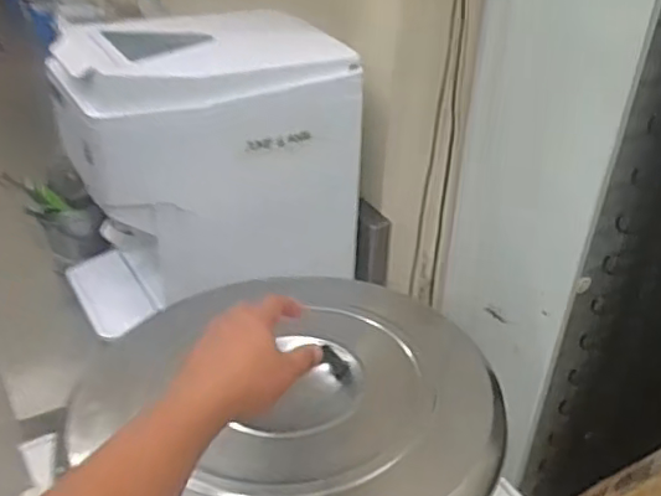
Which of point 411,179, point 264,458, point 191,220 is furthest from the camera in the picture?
point 411,179

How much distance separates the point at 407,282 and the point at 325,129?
31.2 centimetres

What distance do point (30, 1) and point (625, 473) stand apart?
7.129 feet

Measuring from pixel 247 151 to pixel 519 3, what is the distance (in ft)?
1.66

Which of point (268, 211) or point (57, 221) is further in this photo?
point (57, 221)

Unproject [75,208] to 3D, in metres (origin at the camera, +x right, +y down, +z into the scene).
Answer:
(-0.415, -0.064, 1.246)

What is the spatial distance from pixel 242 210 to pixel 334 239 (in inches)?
6.17

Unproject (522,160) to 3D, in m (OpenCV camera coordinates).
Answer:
(0.333, -0.152, 1.225)

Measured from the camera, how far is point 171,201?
986 millimetres

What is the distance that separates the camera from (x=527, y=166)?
48.18 inches

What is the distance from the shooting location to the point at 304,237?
1.08 meters

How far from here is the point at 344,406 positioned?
839mm

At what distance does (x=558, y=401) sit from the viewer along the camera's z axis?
1249 mm

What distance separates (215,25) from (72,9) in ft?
3.90

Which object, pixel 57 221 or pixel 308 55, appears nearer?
pixel 308 55

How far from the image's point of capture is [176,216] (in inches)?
39.28

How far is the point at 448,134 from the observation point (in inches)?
43.61

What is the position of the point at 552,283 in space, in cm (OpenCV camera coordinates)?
(37.0, 5.9, 116.9)

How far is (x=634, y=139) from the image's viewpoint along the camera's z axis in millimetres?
974

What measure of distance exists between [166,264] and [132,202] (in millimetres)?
97

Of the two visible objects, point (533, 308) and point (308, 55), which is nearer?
point (308, 55)

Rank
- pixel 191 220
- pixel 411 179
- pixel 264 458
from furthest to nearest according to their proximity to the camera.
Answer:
pixel 411 179, pixel 191 220, pixel 264 458

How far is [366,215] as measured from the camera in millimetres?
1180
